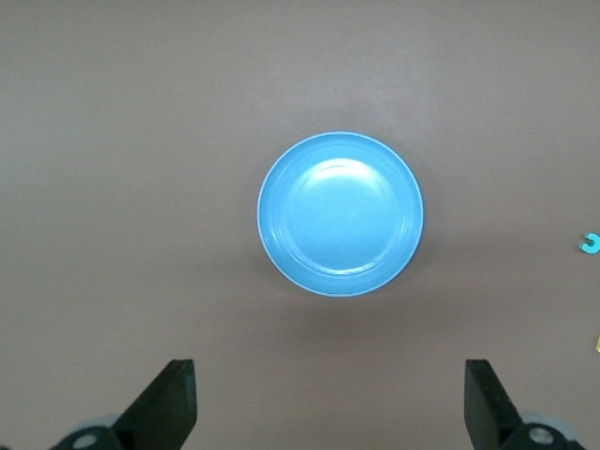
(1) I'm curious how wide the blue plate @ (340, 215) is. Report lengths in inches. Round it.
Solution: It measures about 8 inches.
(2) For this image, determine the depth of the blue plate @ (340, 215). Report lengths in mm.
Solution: 564 millimeters.
